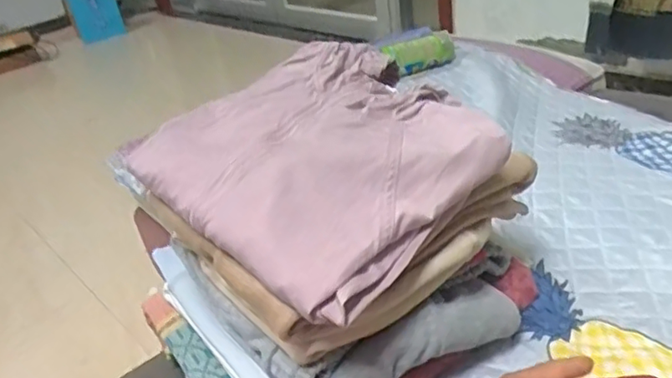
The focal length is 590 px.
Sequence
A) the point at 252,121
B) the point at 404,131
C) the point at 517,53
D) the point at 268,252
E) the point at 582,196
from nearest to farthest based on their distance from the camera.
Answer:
1. the point at 268,252
2. the point at 404,131
3. the point at 252,121
4. the point at 582,196
5. the point at 517,53

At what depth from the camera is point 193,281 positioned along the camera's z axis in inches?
24.64

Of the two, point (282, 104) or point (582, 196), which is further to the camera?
point (582, 196)

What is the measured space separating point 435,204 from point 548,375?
0.162 m

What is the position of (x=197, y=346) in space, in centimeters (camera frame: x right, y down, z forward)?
(-14.8, 16.9, 62.8)

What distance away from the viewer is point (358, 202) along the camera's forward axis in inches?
18.80

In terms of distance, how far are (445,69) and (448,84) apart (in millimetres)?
100

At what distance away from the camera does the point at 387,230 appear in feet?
1.509

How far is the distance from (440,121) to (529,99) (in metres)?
0.703

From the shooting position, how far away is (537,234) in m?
0.754

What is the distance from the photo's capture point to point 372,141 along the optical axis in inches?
20.29

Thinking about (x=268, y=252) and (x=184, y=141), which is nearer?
(x=268, y=252)

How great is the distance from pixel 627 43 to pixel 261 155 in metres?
1.793

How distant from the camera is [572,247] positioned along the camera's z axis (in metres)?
0.724

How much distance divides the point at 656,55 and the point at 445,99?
1.686 m

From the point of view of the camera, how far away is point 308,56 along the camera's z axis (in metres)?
0.653

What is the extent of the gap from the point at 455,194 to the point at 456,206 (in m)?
0.021

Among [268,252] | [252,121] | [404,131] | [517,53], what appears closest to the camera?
[268,252]

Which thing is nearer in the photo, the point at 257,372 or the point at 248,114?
the point at 257,372

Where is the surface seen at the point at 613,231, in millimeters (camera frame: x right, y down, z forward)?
(348, 53, 738)

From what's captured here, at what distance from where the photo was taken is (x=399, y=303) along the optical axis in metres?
0.501

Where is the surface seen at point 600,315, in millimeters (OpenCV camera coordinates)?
(278, 133, 618)

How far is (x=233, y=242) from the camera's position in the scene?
0.472 metres
